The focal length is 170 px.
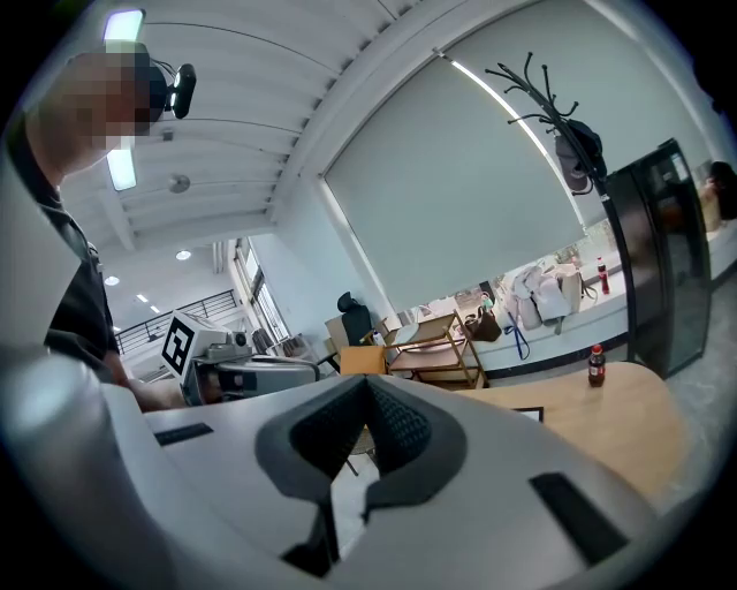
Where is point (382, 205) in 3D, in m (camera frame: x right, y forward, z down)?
(0.126, 1.514, -0.793)

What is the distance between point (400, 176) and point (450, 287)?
1.034m

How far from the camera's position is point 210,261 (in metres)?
5.387

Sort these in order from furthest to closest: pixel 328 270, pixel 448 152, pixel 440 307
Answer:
pixel 328 270
pixel 440 307
pixel 448 152

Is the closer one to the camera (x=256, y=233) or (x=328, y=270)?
(x=328, y=270)

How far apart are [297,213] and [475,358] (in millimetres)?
2380

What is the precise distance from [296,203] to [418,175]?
4.909ft

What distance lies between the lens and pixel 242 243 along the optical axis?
15.804 feet

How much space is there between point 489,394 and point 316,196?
6.996 feet

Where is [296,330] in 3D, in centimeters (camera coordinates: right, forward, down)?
(-132.3, 300.4, 70.4)

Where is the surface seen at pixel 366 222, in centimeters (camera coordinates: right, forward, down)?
(-2.4, 168.4, -68.9)

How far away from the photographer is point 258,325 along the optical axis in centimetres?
560.0

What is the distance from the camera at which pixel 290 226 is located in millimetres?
2157

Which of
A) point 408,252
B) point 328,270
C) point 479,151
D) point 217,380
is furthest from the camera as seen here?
point 328,270

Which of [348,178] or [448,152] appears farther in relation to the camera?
[348,178]

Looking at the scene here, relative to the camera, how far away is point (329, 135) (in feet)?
4.594

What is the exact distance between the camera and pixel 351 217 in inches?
69.85

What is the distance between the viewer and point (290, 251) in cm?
231.9

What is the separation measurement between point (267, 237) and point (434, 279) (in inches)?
107.77

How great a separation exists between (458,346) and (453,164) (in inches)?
52.88

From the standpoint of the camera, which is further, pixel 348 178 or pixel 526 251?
pixel 348 178

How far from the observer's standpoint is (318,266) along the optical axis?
79.58 inches

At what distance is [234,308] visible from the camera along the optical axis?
18.906 ft
